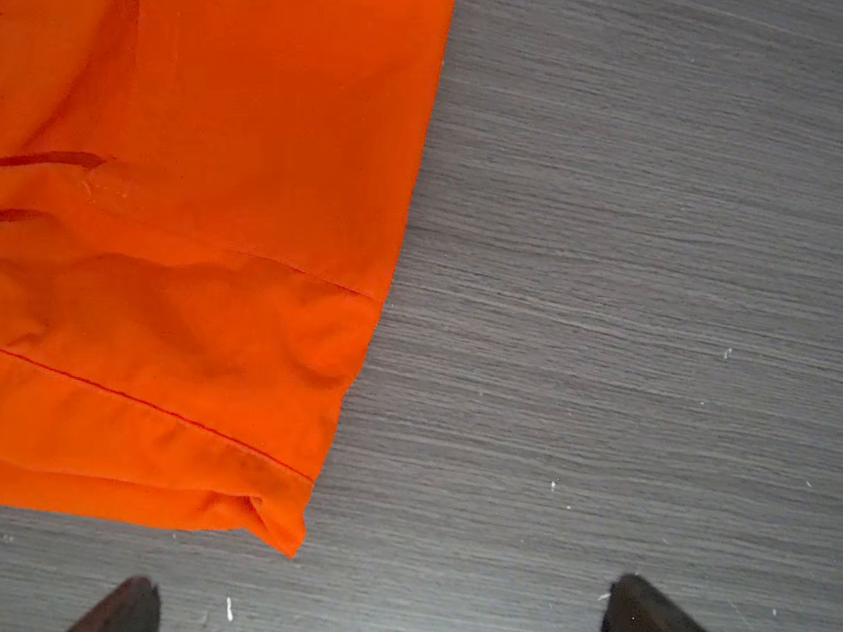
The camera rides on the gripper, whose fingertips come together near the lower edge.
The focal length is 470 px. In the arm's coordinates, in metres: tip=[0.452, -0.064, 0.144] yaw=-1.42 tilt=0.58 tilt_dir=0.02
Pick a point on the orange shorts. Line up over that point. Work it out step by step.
Orange shorts: at (57, 167)
Spot straight below the gripper: (348, 487)
Error right in the image: about -0.125 m
Error up in the image: about 0.131 m
Image right, in the arm's axes = (cos(yaw), sin(yaw)) = (cos(-1.42), sin(-1.42)) = (0.150, -0.989)
Image up, in the arm's axes = (-sin(yaw), cos(yaw)) = (0.989, 0.150)
Move = error right * image right + error up * image up = -0.125 * (0.150, -0.989) + 0.131 * (0.989, 0.150) = (0.111, 0.143) m
New position = tip + move = (0.452, -0.064) + (0.111, 0.143) = (0.563, 0.079) m
Distance to move = sqrt(0.111^2 + 0.143^2) = 0.181 m
Lined up before the move (within 0.02 m)? 0.181 >= 0.02, so no
